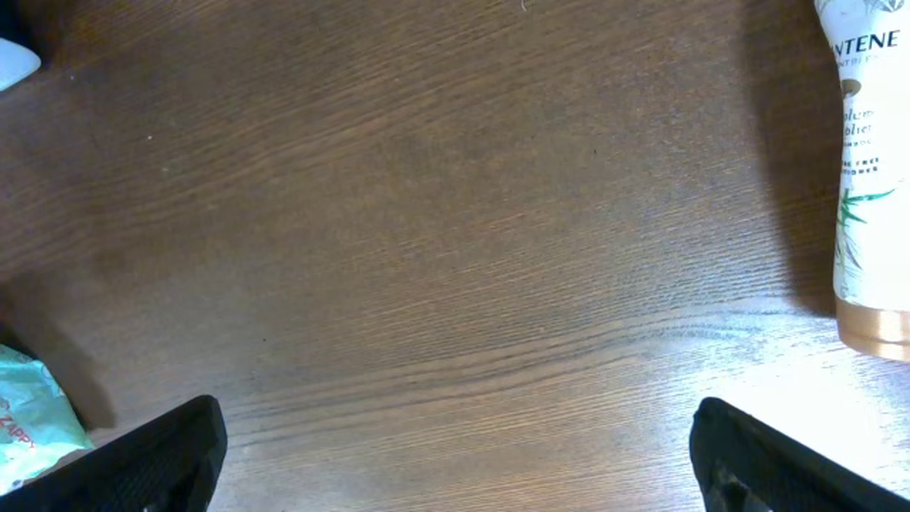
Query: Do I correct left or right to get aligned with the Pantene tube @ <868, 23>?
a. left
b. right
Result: b
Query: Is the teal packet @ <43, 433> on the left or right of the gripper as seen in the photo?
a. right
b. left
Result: b
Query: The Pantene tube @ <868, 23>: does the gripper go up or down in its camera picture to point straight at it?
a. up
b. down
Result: a
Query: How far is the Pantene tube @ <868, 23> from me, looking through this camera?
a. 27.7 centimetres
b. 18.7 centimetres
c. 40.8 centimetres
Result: b
